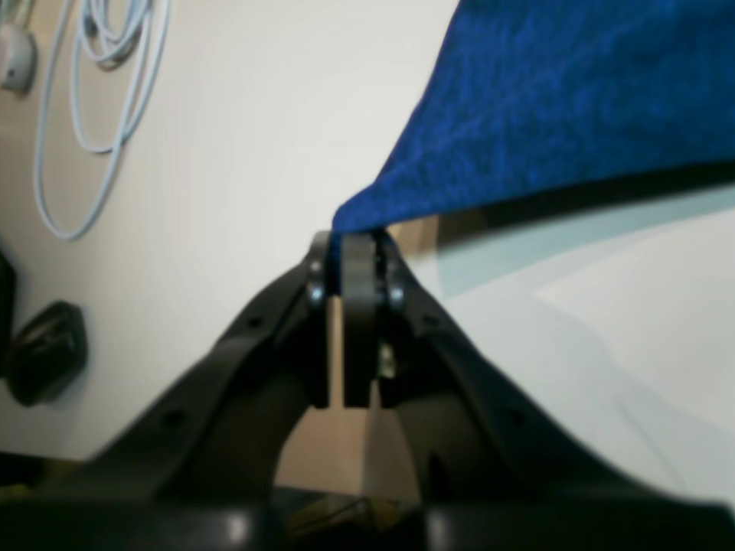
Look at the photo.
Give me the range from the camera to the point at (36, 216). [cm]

About 39.3 cm.

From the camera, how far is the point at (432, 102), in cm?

Approximately 13.6 cm.

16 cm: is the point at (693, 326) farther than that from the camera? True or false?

false

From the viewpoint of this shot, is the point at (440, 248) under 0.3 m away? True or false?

true

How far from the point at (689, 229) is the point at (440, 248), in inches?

2.8 in

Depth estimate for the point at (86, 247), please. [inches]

Approximately 12.8 in.

